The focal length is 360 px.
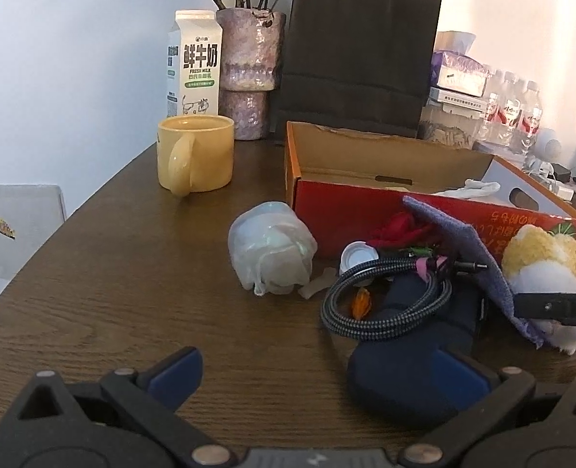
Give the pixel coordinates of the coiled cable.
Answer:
[385, 296]

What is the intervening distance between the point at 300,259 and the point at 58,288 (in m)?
0.198

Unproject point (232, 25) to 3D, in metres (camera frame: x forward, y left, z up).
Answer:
(0.537, 0.099, 0.354)

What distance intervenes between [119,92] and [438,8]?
2.192ft

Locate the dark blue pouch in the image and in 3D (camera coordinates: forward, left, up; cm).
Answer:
(414,374), at (17.9, -6.9, -7.6)

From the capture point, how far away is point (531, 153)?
70.6 cm

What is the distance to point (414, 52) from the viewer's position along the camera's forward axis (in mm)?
551

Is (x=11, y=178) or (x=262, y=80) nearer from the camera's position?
(x=262, y=80)

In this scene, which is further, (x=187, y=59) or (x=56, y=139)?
(x=56, y=139)

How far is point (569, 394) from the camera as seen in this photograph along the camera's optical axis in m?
0.064

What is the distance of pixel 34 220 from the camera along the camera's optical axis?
0.855 metres

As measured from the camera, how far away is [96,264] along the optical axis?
0.931ft

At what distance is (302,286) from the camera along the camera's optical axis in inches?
10.91

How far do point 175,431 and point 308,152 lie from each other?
0.466 m

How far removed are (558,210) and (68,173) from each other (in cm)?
100.6

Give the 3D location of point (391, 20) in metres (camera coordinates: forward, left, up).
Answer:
(0.532, -0.170, 0.375)

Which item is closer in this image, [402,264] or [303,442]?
[303,442]

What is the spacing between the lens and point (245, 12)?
52.4 centimetres

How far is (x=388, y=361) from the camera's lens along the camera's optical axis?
0.620ft
